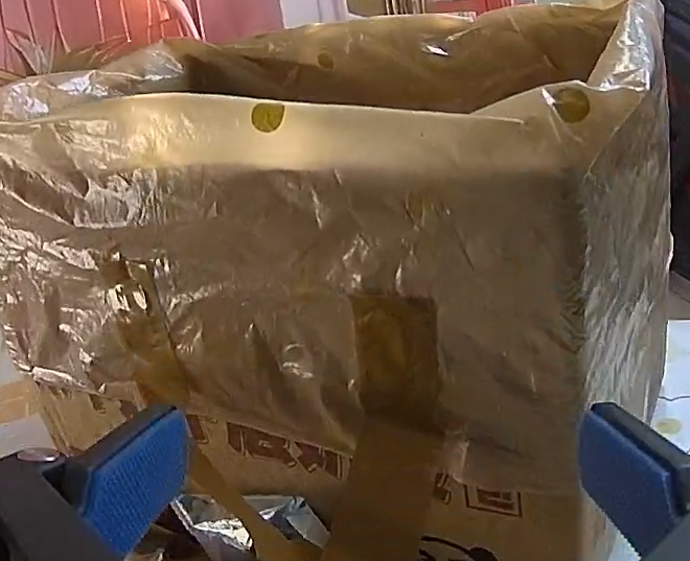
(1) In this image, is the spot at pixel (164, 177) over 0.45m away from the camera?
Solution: no
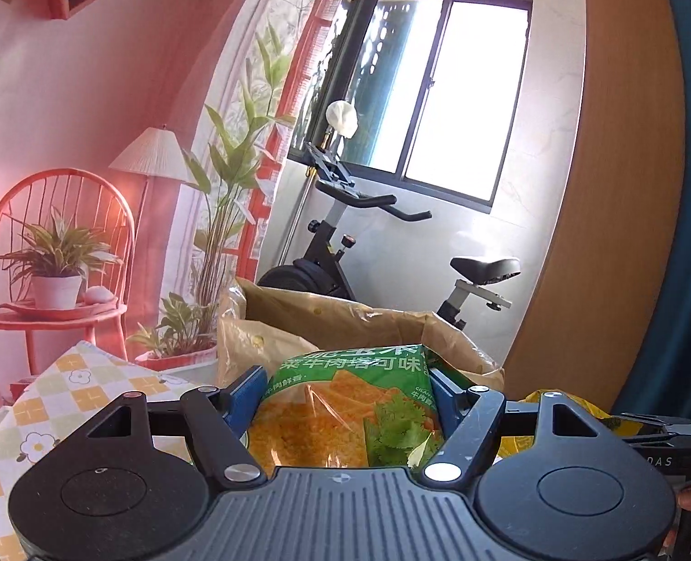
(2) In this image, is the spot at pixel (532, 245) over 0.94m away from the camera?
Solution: yes
